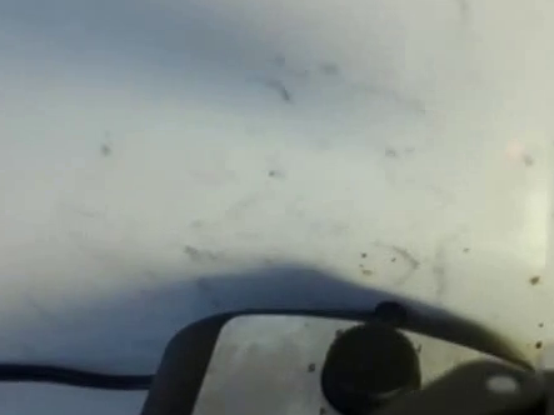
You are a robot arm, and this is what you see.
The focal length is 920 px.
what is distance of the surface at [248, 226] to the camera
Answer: It's roughly 297 mm from the lens.
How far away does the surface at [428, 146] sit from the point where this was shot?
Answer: About 252 mm.
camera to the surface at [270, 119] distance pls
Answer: Its depth is about 261 mm.
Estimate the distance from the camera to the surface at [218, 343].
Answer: Close to 290 mm.
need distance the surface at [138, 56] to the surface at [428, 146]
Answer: Just about 81 mm.
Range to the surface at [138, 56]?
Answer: About 258 mm.
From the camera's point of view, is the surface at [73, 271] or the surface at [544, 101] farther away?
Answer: It's the surface at [73, 271].
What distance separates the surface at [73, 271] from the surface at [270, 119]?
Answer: Roughly 113 mm in a straight line.
